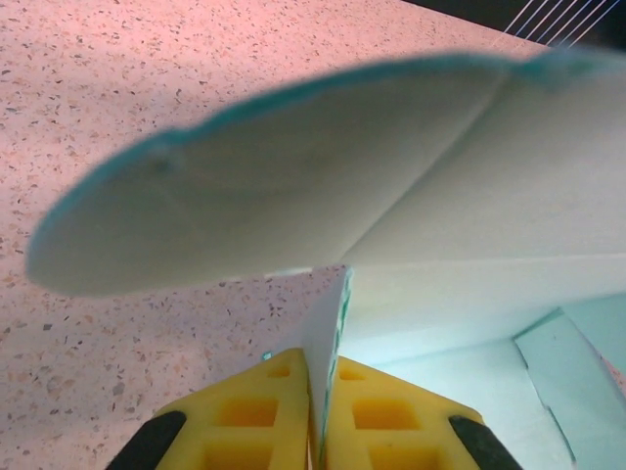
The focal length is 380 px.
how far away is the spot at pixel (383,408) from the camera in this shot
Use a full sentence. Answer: The spot at pixel (383,408) lies at roughly 7.0 cm from the camera.
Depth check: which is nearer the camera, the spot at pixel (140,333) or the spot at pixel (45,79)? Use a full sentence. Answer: Comparing how far the spot at pixel (140,333) and the spot at pixel (45,79) are from the camera, the nearer is the spot at pixel (140,333).
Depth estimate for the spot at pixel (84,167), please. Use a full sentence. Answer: The range from the camera to the spot at pixel (84,167) is 19.1 cm.
